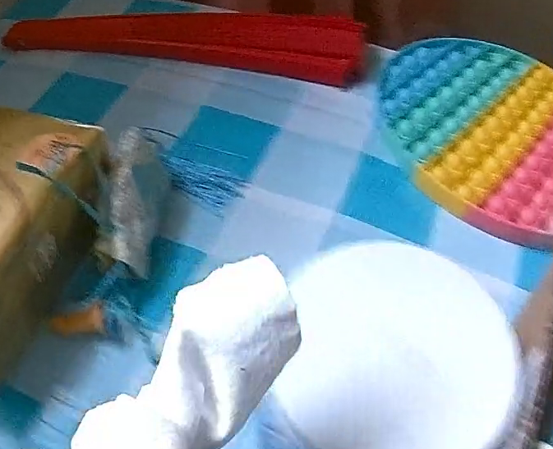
Is the spot at pixel <175, 208> farther from the camera than the spot at pixel <389, 313>, or is it the other way around?
[A] the spot at pixel <389, 313> [B] the spot at pixel <175, 208>
-> [B]
At what distance from the camera does the spot at pixel <501, 30> appear?
[A] 153.0 cm [B] 217.9 cm [C] 75.4 cm [D] 107.4 cm
-> [D]
need distance the spot at pixel <486, 222> to the spot at pixel <48, 206>
[A] 11.5 cm [B] 24.4 cm [C] 52.2 cm [D] 5.4 cm
-> [B]
